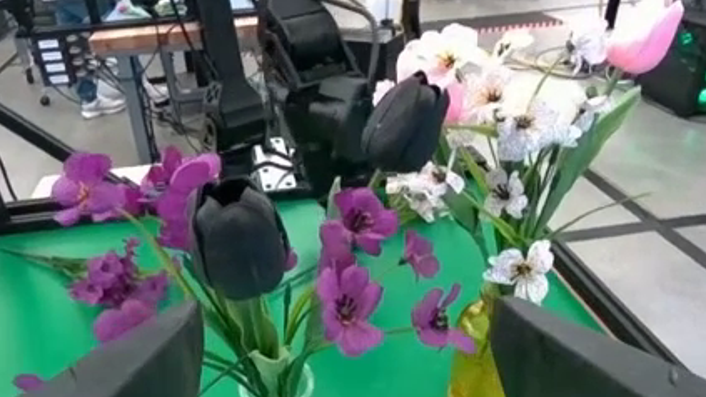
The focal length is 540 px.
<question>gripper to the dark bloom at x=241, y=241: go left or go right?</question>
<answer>left</answer>
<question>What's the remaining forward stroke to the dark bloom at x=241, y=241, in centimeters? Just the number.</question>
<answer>6.5</answer>
